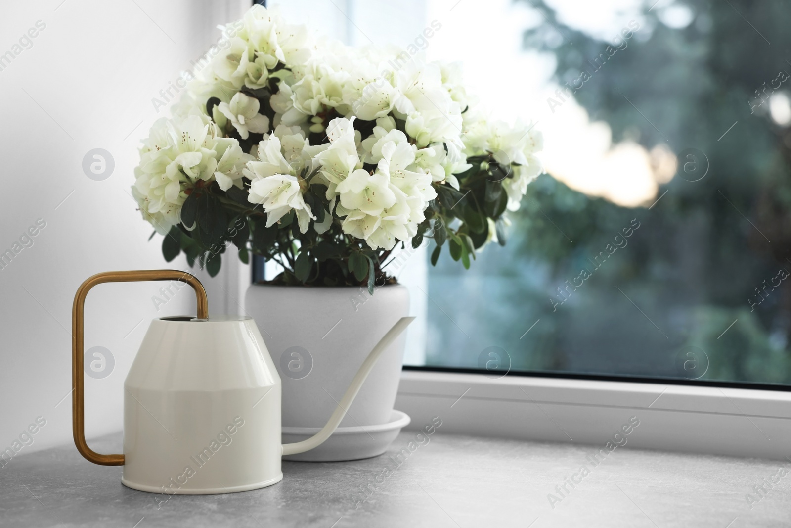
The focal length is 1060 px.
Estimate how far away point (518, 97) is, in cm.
121.2
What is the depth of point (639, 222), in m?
1.170
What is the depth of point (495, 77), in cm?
122.4
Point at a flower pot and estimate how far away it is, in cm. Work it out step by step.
Pixel: (330, 349)
Edges: (283, 286), (383, 423)
Size in the image = √((383 − 283)² + (423 − 286)²) = 170 px
Physical size ≈ 15.6 cm
Distance = focal length × physical size / size in the image = 1060 × 15.6 / 170 = 97.3 cm
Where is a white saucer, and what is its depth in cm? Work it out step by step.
Pixel: (349, 441)
Edges: (284, 456), (411, 420)
Size in the image = √((411 − 284)² + (456 − 420)²) = 132 px
Physical size ≈ 12.1 cm
Distance = focal length × physical size / size in the image = 1060 × 12.1 / 132 = 97.2 cm
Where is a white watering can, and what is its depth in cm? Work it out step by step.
Pixel: (200, 401)
Edges: (72, 377), (338, 424)
Size in the image = √((338 − 72)² + (424 − 377)²) = 270 px
Physical size ≈ 22.0 cm
Distance = focal length × physical size / size in the image = 1060 × 22.0 / 270 = 86.4 cm
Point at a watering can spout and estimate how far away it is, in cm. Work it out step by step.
Pixel: (349, 392)
Edges: (295, 454), (407, 317)
Size in the image = √((407 − 295)² + (454 − 317)²) = 177 px
Physical size ≈ 15.6 cm
Distance = focal length × physical size / size in the image = 1060 × 15.6 / 177 = 93.4 cm
